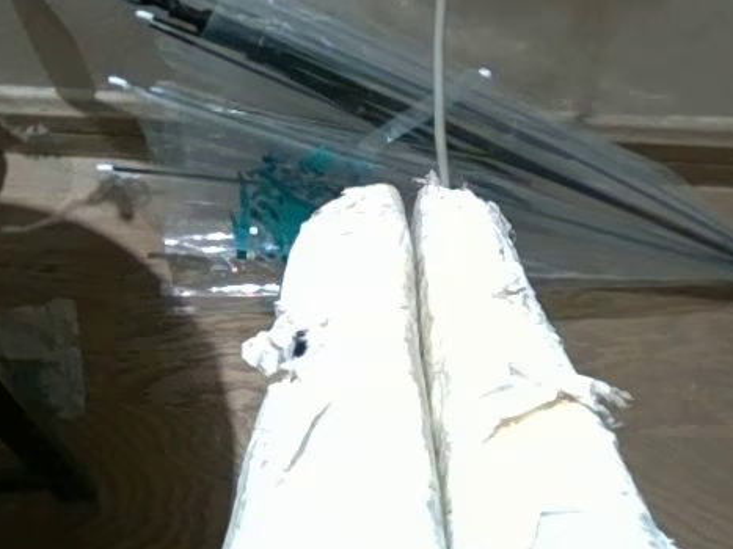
The spot at pixel (x=36, y=323) appears at a camera distance of 83 centimeters.
Between the spot at pixel (x=386, y=352) and the spot at pixel (x=25, y=330), the nearer to the camera turns out to be the spot at pixel (x=386, y=352).
As the crow flies, the spot at pixel (x=25, y=330) to the spot at pixel (x=386, y=352) is 79 centimeters.
Measured from the camera, the spot at pixel (x=452, y=39) is 78 centimeters away.
Measured from the camera, the spot at pixel (x=573, y=322) is 85 centimeters away.
The spot at pixel (x=573, y=322) and the spot at pixel (x=423, y=548) sit about 79 centimeters from each other.
